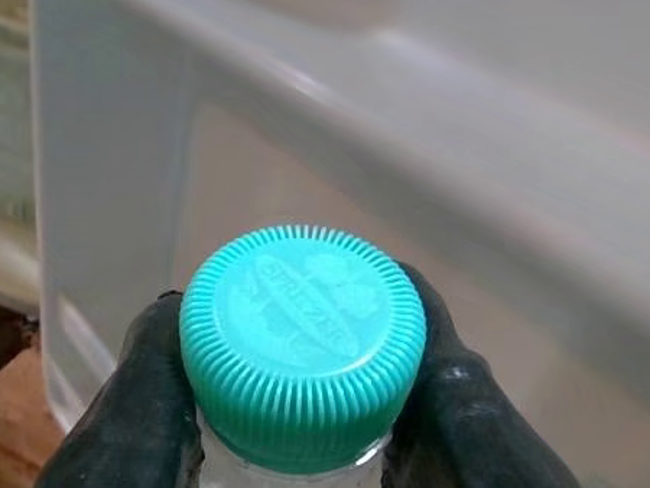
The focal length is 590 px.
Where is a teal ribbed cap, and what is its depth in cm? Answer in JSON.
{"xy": [302, 322], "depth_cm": 7.3}
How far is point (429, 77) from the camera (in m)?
0.202
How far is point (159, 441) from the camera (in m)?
0.063
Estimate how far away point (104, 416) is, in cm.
6.6
